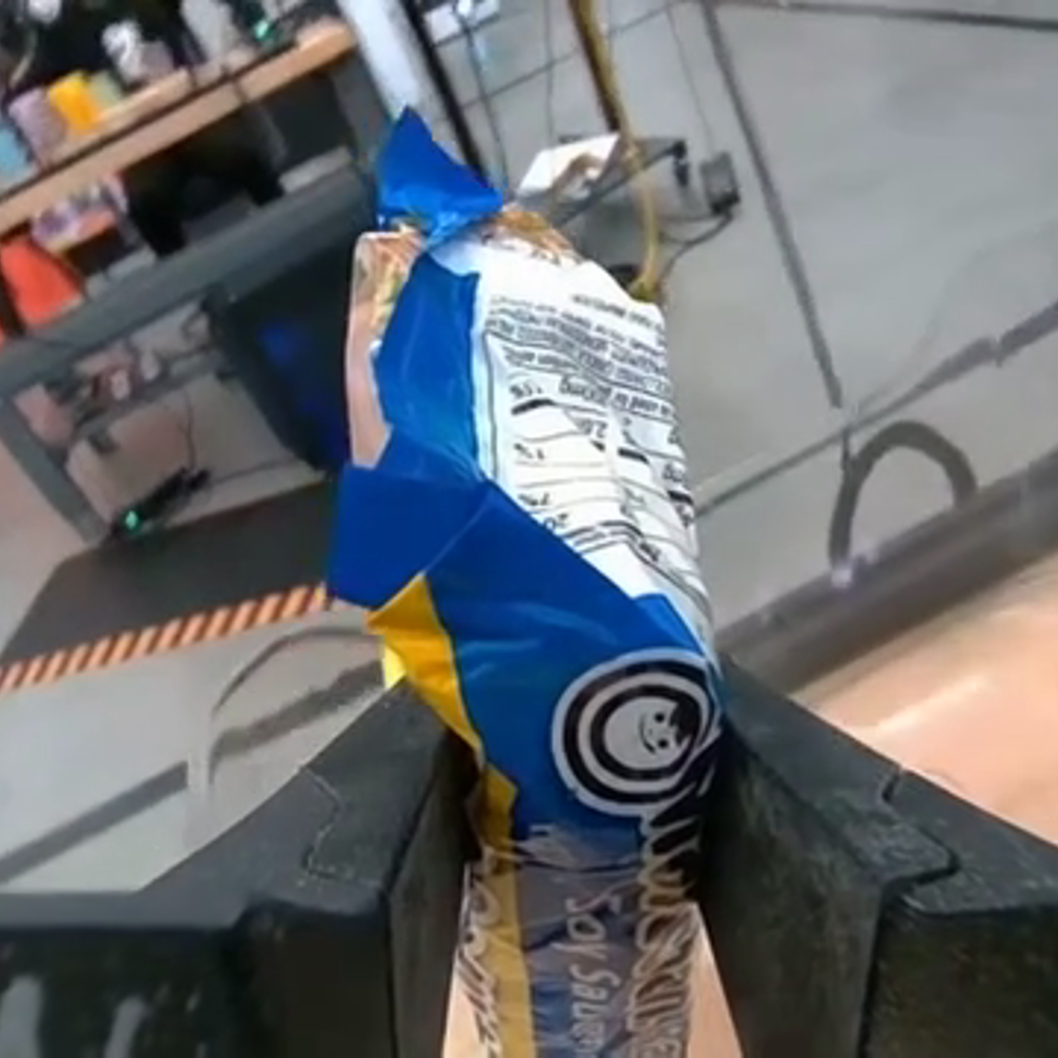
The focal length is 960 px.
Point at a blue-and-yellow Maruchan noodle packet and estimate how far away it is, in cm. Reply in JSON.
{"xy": [515, 524], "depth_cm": 8.1}
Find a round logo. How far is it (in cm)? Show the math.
Pixel: (633, 733)
Edge pixels: (553, 733), (712, 733)
Apparent span = 712 - 553 = 159 px
True span ≈ 1.4 cm
Depth = focal length · true span / apparent span = 960 · 1.4 / 159 = 8.5 cm
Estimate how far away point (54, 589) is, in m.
2.379
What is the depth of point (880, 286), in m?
2.041
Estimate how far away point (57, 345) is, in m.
2.287
